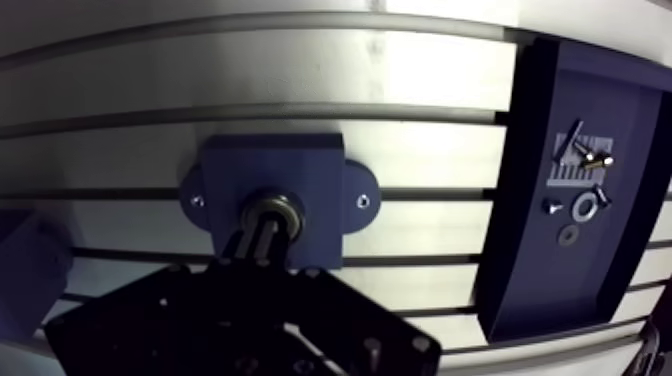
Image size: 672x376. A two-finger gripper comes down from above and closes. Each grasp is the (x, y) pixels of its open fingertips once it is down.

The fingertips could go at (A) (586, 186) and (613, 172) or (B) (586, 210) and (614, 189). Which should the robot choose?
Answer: B

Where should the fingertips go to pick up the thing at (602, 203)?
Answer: [[580, 207], [618, 183]]

